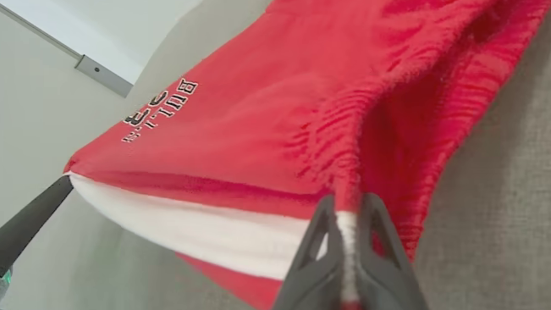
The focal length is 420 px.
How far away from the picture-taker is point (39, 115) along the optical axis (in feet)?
3.923

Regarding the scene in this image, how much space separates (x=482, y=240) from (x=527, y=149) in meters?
0.038

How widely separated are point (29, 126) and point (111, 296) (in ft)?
3.115

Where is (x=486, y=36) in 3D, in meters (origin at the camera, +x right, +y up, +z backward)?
(0.088, 0.051, -0.165)

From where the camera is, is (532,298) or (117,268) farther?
(117,268)

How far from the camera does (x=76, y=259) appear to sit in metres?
0.492

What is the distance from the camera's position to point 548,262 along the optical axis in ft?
0.371

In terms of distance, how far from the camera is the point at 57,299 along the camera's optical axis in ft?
1.579

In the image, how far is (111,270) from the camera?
15.71 inches

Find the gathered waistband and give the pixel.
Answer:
(416,71)

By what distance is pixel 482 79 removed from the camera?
154 mm

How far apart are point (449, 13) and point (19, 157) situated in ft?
3.948

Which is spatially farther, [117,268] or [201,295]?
[117,268]

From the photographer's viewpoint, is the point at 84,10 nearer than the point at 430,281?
No

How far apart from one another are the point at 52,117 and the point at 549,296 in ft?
4.215

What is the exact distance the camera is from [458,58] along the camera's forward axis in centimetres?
16.4

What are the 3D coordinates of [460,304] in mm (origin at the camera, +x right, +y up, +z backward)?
(63, -51, -129)

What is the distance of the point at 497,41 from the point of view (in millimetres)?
160
